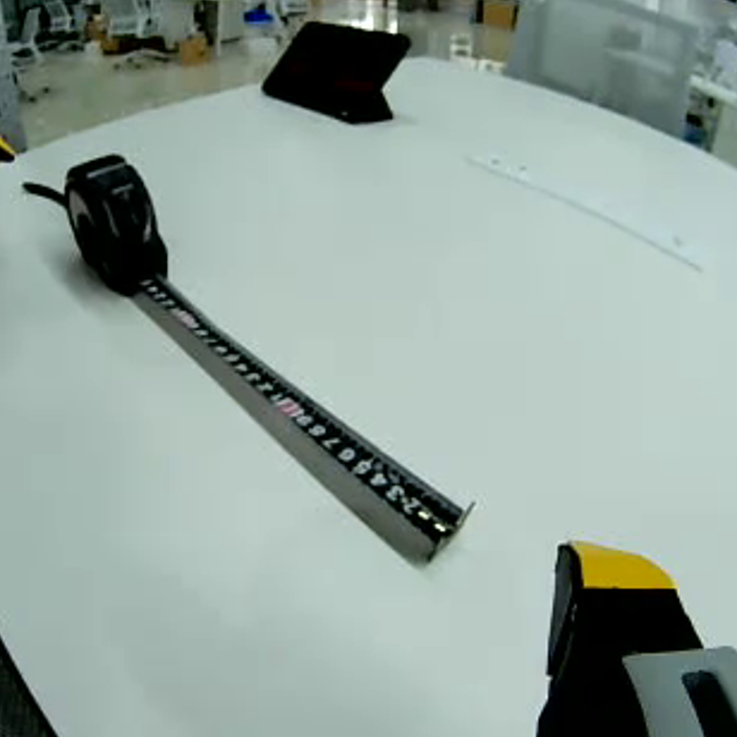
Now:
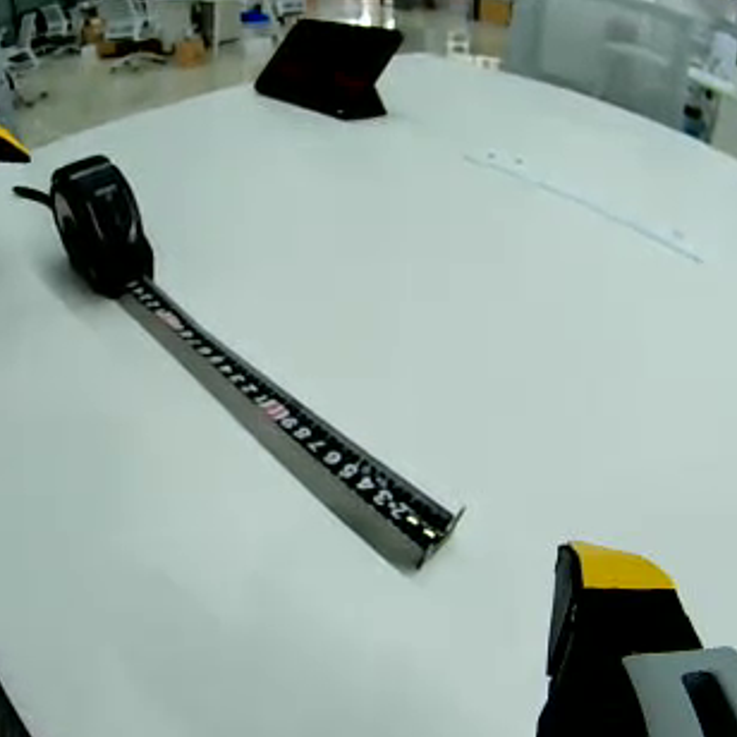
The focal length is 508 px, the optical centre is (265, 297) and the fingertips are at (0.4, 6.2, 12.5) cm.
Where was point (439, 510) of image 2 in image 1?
[448, 506]
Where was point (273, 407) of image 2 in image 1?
[288, 406]
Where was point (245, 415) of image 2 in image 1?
[260, 412]
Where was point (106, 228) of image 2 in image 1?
[122, 226]
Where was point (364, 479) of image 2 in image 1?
[377, 475]
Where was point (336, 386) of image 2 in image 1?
[351, 381]
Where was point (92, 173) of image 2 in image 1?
[108, 172]
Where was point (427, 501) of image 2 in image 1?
[437, 497]
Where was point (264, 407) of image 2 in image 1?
[279, 406]
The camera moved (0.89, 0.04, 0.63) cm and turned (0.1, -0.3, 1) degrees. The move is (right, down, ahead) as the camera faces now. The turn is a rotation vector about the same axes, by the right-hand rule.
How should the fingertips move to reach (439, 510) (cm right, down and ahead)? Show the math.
Same point in image 1: (448, 506)
Lens distortion: too large to triangulate
Depth by eye ≈ 18.2 cm
Right of the camera ≈ 6.9 cm
Down from the camera ≈ 8.5 cm
From the fingertips = (right, down, depth) - fingertips = (6.9, 8.5, 18.2) - (0.4, 6.2, 12.5) = (6.5, 2.3, 5.7) cm
Between the fingers? no
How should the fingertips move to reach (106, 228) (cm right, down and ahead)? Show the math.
Same point in image 1: (122, 226)
Lens distortion: small
Corrected for the turn = (122, 226) rotated by (-0.1, 0.3, -1) degrees = (124, 229)
Disparity in x = 124 - 106 = 18 px
Pixels from centre = 124 - 265 = -141 px
Depth = (focal length * move right - pixels from centre * move ahead) / disparity = (508 * 0.89 - (-141) * 0.63) / 18 = (452.12 - (-88.83)) / 18 = 540.95 / 18 = 30.1 cm
Right of the camera ≈ -9.8 cm
Down from the camera ≈ -4.2 cm
From the fingertips = (right, down, depth) - fingertips = (-9.8, -4.2, 30.1) - (0.4, 6.2, 12.5) = (-10.2, -10.4, 17.6) cm
Between the fingers? no
